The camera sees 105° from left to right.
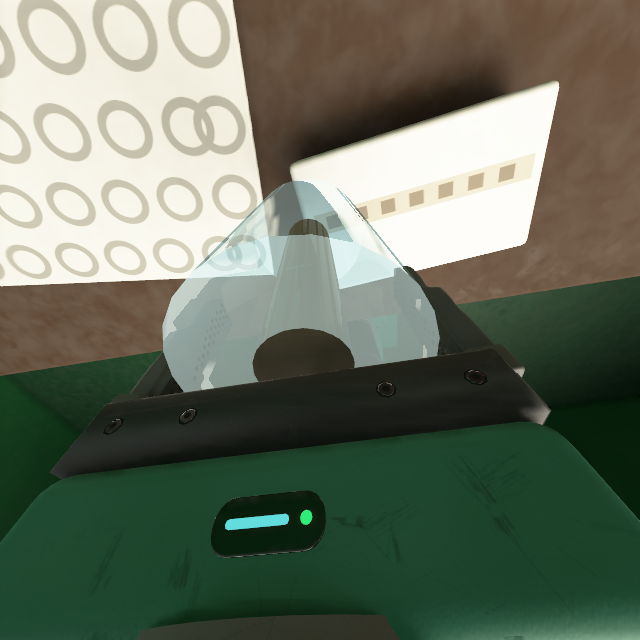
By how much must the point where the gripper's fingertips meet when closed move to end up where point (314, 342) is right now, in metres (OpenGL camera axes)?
(0.005, -0.022, 0.063)

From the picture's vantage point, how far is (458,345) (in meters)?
0.084

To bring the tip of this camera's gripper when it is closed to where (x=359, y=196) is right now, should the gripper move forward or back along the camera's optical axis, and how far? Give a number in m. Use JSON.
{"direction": "forward", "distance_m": 0.158}

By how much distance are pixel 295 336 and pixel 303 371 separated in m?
0.018

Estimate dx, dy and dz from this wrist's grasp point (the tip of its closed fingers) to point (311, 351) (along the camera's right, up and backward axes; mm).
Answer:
(4, -26, 60)

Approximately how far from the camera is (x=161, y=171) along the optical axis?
0.357 m

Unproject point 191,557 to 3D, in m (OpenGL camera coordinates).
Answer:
(-0.020, -0.037, -0.039)

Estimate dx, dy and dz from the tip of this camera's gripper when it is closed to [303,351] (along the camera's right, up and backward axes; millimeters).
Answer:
(1, -26, 60)

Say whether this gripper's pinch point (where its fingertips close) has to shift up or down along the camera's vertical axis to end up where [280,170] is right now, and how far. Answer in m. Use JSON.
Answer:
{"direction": "up", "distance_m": 0.209}

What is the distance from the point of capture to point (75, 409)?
179.3 centimetres

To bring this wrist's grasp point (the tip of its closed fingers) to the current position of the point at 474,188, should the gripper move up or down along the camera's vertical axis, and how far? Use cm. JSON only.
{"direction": "up", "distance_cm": 15.1}

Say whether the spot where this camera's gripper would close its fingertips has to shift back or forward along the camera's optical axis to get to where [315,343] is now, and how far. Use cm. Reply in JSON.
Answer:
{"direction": "back", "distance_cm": 6.2}

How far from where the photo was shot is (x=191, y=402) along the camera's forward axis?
6.7 centimetres

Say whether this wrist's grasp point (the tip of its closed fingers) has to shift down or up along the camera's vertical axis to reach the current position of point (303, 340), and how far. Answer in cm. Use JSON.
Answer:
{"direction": "down", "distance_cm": 2.1}

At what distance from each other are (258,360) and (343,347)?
0.033 m

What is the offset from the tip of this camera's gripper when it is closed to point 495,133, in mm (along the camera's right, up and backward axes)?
(205, 196, -125)

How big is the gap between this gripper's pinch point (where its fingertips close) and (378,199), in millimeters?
228

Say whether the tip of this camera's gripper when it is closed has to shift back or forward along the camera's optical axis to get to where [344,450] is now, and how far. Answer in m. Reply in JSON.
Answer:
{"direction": "back", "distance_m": 0.103}

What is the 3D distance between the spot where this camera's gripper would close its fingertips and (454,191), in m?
0.279
